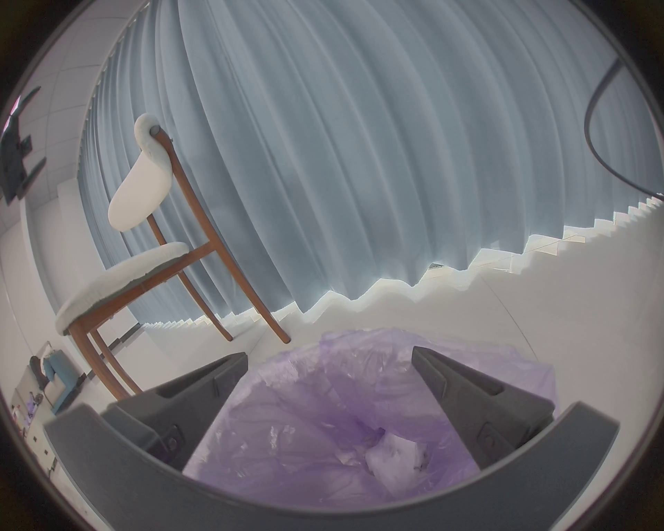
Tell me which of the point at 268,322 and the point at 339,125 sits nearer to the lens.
the point at 339,125

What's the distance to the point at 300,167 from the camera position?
45.3cm

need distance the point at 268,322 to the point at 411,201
57.2cm

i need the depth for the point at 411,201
47.6cm

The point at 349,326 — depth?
54.0cm

